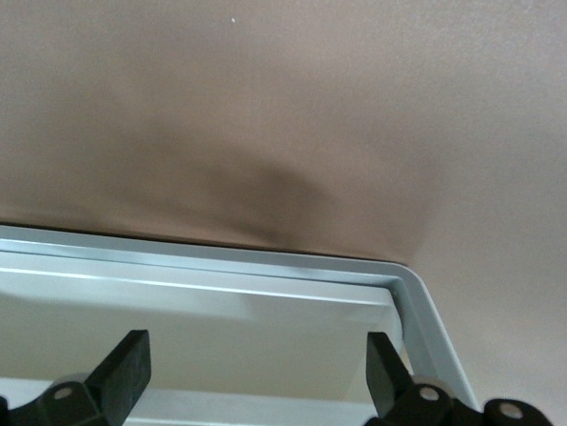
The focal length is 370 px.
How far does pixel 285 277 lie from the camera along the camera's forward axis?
0.657ft

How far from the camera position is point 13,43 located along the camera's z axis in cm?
14.6

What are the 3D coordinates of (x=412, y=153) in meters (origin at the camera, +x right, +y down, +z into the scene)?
(0.060, -0.028, 0.172)

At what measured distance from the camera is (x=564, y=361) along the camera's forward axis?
268 mm

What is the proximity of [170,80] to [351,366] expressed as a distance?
201 millimetres

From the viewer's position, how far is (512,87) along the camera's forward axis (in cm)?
15.3

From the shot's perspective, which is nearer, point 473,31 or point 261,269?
point 473,31

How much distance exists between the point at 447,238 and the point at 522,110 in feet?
0.243

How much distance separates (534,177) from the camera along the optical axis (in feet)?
0.585

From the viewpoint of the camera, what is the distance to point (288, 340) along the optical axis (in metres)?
0.224

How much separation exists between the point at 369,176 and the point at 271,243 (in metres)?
0.065

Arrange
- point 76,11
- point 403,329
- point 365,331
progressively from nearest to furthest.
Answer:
point 76,11 → point 403,329 → point 365,331

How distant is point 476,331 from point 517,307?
3.1cm

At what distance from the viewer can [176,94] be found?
0.158 meters

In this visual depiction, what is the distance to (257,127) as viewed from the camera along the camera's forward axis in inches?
6.53

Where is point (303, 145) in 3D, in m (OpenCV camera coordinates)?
(0.009, -0.031, 0.171)

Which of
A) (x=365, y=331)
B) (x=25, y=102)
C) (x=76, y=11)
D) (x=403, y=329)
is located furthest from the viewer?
(x=365, y=331)

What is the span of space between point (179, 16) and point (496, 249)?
0.645 ft

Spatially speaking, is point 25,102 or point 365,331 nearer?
point 25,102

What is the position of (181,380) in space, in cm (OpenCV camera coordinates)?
(-7.1, 11.6, 25.4)

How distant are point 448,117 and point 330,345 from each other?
14.6 centimetres

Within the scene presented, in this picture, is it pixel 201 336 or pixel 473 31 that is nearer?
pixel 473 31

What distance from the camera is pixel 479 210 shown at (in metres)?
0.190
